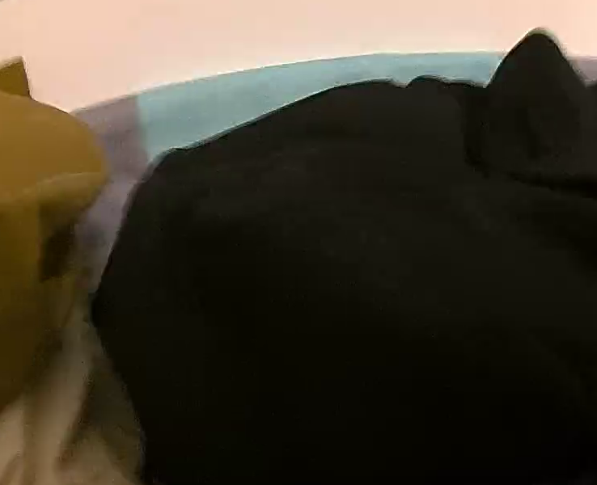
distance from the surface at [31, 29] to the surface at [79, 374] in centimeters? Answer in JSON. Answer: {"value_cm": 23.0}
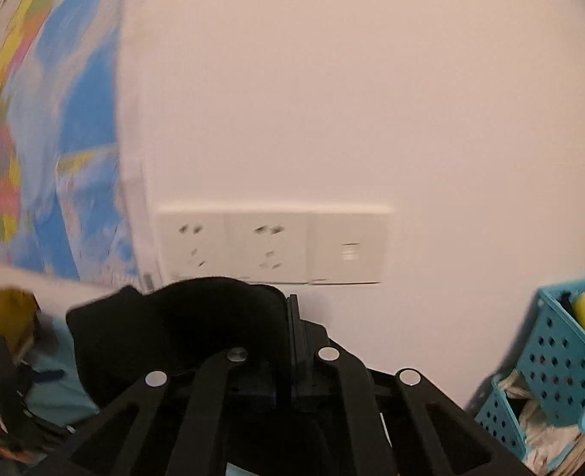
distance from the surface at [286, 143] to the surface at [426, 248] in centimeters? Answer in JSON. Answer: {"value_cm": 19.3}
